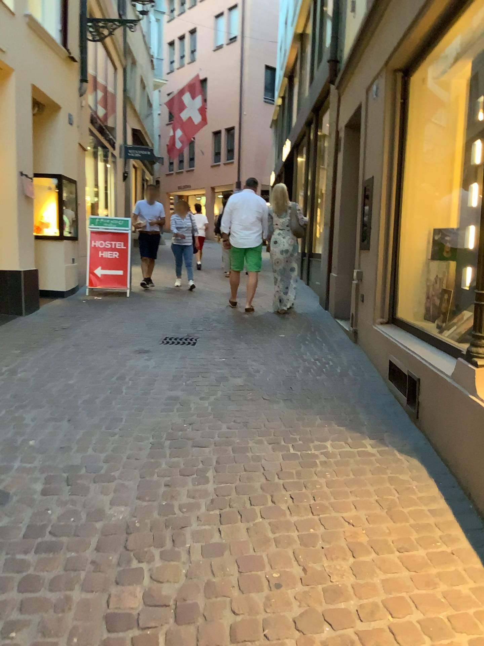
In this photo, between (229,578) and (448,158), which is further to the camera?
(448,158)

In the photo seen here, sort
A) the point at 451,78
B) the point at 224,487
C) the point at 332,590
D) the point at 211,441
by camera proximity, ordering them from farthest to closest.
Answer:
1. the point at 451,78
2. the point at 211,441
3. the point at 224,487
4. the point at 332,590

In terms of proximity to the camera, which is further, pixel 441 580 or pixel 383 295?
pixel 383 295

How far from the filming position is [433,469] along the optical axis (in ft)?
8.91

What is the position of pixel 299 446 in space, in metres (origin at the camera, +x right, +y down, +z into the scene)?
(0.33, 0.73, 3.01)

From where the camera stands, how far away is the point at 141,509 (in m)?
2.37

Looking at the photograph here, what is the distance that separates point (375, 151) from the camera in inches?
184

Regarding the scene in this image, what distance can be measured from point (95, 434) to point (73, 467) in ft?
1.35

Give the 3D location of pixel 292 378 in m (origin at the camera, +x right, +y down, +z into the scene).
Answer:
(0.41, 0.49, 4.25)

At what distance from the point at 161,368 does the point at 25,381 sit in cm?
106

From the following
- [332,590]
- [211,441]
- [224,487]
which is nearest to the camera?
[332,590]

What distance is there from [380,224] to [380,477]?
2496mm

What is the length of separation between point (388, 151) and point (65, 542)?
3792 mm

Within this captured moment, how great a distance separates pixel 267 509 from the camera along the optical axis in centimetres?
238

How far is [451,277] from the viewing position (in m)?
4.03

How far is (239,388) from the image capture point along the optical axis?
4.01m

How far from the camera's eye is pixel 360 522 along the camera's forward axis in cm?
227

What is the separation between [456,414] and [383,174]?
256 cm

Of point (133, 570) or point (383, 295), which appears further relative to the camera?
point (383, 295)

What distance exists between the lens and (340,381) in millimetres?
4184

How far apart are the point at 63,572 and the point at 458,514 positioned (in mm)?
1628

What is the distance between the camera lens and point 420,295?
14.6ft

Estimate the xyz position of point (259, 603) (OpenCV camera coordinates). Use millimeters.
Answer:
(63, 966, 1814)
